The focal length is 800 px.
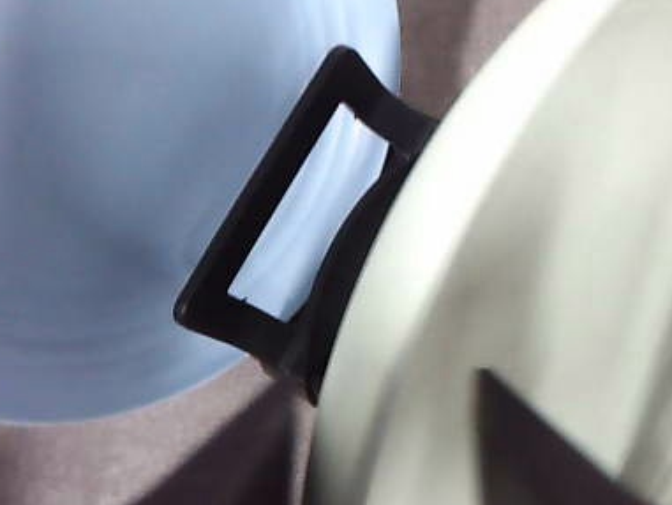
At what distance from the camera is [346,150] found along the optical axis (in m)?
0.301

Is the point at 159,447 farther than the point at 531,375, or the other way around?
the point at 159,447

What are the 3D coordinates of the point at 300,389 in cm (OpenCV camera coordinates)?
(-1.3, 5.0, 30.0)

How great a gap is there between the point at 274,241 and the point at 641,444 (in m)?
0.145

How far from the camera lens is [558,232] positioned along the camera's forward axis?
0.149 meters

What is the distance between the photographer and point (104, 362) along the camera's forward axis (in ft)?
0.892

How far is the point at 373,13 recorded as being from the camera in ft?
0.919

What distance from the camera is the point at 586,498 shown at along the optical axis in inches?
3.40

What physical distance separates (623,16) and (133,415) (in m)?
0.272

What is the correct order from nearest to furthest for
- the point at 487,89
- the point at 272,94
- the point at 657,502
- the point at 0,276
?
the point at 487,89, the point at 657,502, the point at 0,276, the point at 272,94

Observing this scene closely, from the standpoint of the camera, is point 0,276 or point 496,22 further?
point 496,22

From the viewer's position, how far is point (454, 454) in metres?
0.147

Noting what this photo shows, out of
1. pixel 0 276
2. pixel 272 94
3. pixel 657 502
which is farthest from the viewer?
pixel 272 94

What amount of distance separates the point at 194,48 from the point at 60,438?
0.603 feet

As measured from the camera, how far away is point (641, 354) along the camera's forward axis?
199 mm

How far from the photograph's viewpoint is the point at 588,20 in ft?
0.330

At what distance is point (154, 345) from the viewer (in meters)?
0.284

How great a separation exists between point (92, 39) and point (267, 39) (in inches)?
2.46

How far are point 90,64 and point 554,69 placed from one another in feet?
0.592

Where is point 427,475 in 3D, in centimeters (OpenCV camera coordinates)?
(1.6, 3.9, 14.1)

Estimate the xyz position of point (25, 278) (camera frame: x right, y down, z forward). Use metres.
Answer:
(-0.094, 0.007, 0.249)

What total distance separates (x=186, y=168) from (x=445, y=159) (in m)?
0.189

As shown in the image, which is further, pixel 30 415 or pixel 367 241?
pixel 367 241
